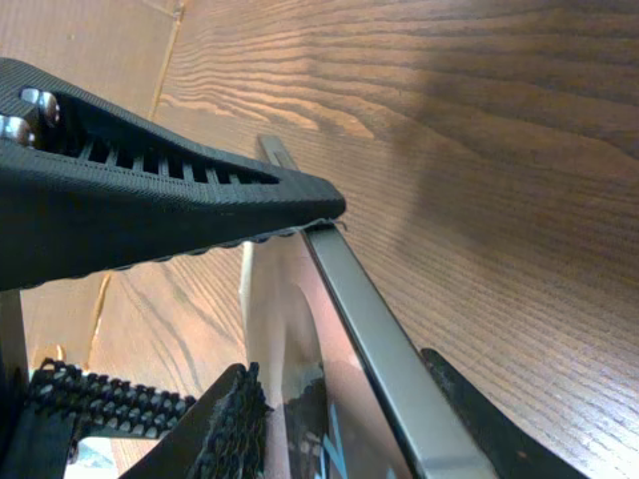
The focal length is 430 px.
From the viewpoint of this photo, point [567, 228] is seventeen centimetres away.
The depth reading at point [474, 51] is twenty-one centimetres.
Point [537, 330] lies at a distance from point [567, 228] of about four centimetres.
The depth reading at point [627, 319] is fifteen centimetres.
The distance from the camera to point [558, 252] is seventeen centimetres.
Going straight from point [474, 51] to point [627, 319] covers fourteen centimetres.
